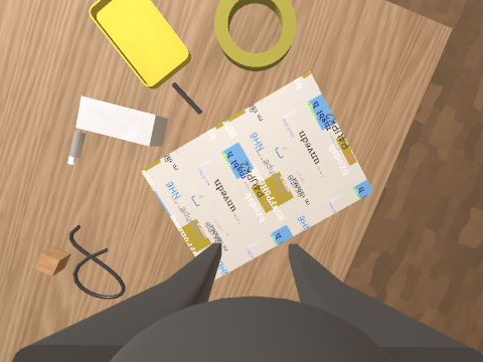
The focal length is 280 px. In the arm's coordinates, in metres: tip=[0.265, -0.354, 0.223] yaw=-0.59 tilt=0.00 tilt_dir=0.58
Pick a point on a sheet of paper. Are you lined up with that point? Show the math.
Sheet of paper: pixel (260, 176)
Going straight down, the gripper lands at: (256, 179)
Offset right in the image ≈ 0.006 m
Offset up in the image ≈ 0.005 m
Image right, in the arm's axes = (cos(yaw), sin(yaw)) = (cos(-0.59), sin(-0.59)) = (0.831, -0.556)
Image up, in the arm's axes = (-sin(yaw), cos(yaw)) = (0.556, 0.831)
Move = offset right · image right + offset up · image up = 0.006 · (0.831, -0.556) + 0.005 · (0.556, 0.831) = (0.008, 0.001) m
Goal = tip + move = (0.265, -0.354) + (0.008, 0.001) = (0.273, -0.353) m
Length of the move = √(0.008² + 0.001²) = 0.008 m
Lined up (within 0.02 m)? 0.008 < 0.02, so yes
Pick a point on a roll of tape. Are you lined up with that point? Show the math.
Roll of tape: pixel (255, 59)
Going straight down, the gripper lands at: (256, 179)
Offset right in the image ≈ -0.004 m
Offset up in the image ≈ 0.172 m
Image right, in the arm's axes = (cos(yaw), sin(yaw)) = (cos(-0.59), sin(-0.59)) = (0.831, -0.556)
Image up, in the arm's axes = (-sin(yaw), cos(yaw)) = (0.556, 0.831)
Move = offset right · image right + offset up · image up = -0.004 · (0.831, -0.556) + 0.172 · (0.556, 0.831) = (0.092, 0.145) m
Goal = tip + move = (0.265, -0.354) + (0.092, 0.145) = (0.357, -0.209) m
Length of the move = √(0.092² + 0.145²) = 0.172 m
Lined up (within 0.02 m)? 0.172 ≥ 0.02, so no
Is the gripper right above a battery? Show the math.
Battery: pixel (76, 148)
Going straight down, the gripper lands at: (256, 179)
Offset right in the image ≈ -0.263 m
Offset up in the image ≈ 0.043 m
Image right, in the arm's axes = (cos(yaw), sin(yaw)) = (cos(-0.59), sin(-0.59)) = (0.831, -0.556)
Image up, in the arm's axes = (-sin(yaw), cos(yaw)) = (0.556, 0.831)
Move = offset right · image right + offset up · image up = -0.263 · (0.831, -0.556) + 0.043 · (0.556, 0.831) = (-0.195, 0.182) m
Goal = tip + move = (0.265, -0.354) + (-0.195, 0.182) = (0.070, -0.172) m
Length of the move = √((-0.195)² + 0.182²) = 0.267 m
Lined up (within 0.02 m)? 0.267 ≥ 0.02, so no
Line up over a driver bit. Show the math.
Driver bit: pixel (186, 98)
Going straight down, the gripper lands at: (256, 179)
Offset right in the image ≈ -0.104 m
Offset up in the image ≈ 0.119 m
Image right, in the arm's axes = (cos(yaw), sin(yaw)) = (cos(-0.59), sin(-0.59)) = (0.831, -0.556)
Image up, in the arm's axes = (-sin(yaw), cos(yaw)) = (0.556, 0.831)
Move = offset right · image right + offset up · image up = -0.104 · (0.831, -0.556) + 0.119 · (0.556, 0.831) = (-0.020, 0.157) m
Goal = tip + move = (0.265, -0.354) + (-0.020, 0.157) = (0.245, -0.197) m
Length of the move = √((-0.020)² + 0.157²) = 0.158 m
Lined up to begin with (within 0.02 m)? 0.158 ≥ 0.02, so no
